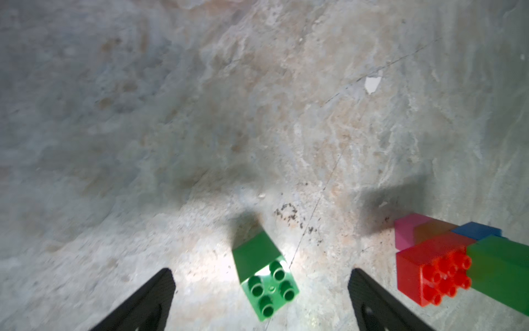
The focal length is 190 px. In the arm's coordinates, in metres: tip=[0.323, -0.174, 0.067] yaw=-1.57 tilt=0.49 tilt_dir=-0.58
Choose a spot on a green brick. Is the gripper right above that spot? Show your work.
Green brick: at (269, 285)
Going straight down, the gripper lands at: (240, 229)
Gap right in the image ≈ 0.011 m
Gap up in the image ≈ -0.022 m
Image right, in the arm's axes = (cos(yaw), sin(yaw)) = (cos(-1.57), sin(-1.57)) = (0.001, -1.000)
Image up, in the arm's axes = (-sin(yaw), cos(yaw)) = (1.000, 0.001)
Move = gap right × image right + gap up × image up = 0.011 × (0.001, -1.000) + (-0.022) × (1.000, 0.001) = (-0.022, -0.011) m
New position = tip + move = (0.323, -0.174) + (-0.022, -0.011) = (0.301, -0.185) m
Distance to move = √((-0.022)² + (-0.011)²) = 0.025 m
Lined up (within 0.02 m)? 0.025 ≥ 0.02, so no
